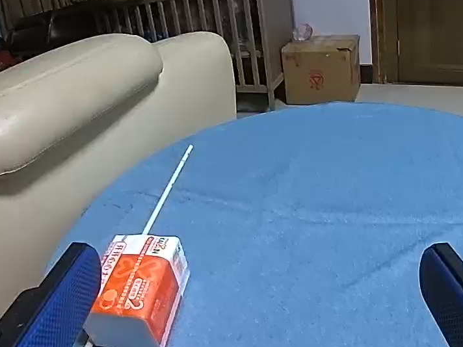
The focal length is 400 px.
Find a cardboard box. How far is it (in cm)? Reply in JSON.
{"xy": [321, 68], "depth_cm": 239.9}
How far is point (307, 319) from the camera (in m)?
0.404
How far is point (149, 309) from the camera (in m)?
0.354
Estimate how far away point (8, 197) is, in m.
0.518
